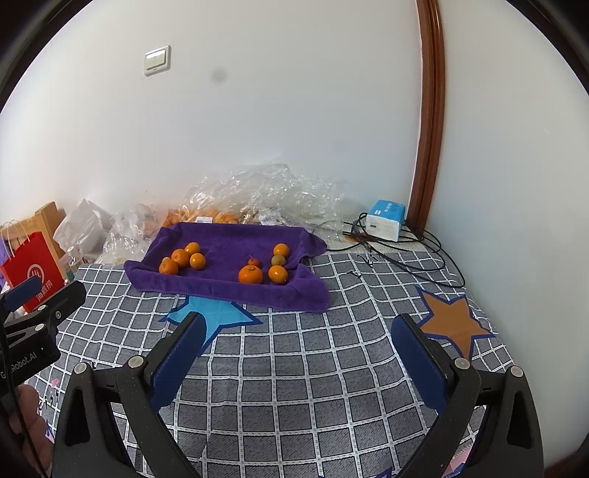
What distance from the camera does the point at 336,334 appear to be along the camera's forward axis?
12.50 inches

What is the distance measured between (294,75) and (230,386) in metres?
0.68

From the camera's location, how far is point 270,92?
496 millimetres

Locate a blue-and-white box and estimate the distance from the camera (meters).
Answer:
(385,221), 0.534 meters

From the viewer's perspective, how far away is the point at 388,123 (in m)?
0.55

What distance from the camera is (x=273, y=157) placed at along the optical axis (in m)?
0.60

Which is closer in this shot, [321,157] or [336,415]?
[336,415]

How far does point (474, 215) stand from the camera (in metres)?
0.42

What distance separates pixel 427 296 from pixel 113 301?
0.62 m

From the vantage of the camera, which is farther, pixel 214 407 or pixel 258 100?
pixel 258 100

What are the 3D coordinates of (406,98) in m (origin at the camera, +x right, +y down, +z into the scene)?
(0.321, -0.452, 0.505)

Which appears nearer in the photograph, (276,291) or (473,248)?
(276,291)

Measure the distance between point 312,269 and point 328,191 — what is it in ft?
0.74

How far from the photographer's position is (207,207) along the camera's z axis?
0.58 m

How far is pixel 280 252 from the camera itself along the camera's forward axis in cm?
45.8

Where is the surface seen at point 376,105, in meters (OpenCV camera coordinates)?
(0.223, -0.414, 0.523)

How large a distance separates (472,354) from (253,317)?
36.7cm

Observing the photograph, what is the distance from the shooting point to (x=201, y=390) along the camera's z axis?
0.23 m
